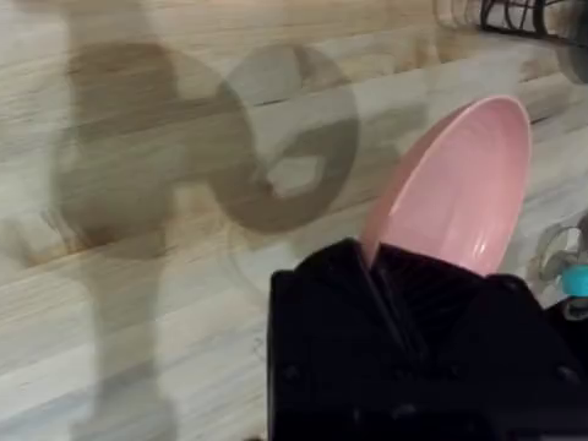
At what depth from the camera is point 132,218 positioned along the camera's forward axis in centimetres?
39.7

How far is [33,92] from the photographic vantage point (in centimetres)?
32.9

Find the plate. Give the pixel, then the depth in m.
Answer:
(457,190), 0.243 m

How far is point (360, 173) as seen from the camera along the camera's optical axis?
0.51m

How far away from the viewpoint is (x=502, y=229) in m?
0.26

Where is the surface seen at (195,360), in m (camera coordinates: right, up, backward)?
(-0.108, -0.154, -0.480)

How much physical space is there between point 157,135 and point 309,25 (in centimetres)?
17.9

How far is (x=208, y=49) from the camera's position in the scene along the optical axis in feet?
1.27

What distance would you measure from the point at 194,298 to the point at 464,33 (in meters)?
0.42

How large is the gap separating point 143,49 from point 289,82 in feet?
0.46

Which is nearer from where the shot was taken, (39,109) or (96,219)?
(39,109)

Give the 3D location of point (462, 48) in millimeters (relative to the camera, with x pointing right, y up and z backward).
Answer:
(193, 198, -532)

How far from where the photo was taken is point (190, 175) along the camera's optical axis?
41.3 cm

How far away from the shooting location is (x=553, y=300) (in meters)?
0.82

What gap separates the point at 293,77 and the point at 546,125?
41.6 cm

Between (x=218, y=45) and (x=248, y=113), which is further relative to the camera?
(x=248, y=113)

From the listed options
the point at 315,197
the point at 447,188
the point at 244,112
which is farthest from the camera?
the point at 315,197

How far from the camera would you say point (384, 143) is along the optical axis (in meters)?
0.52
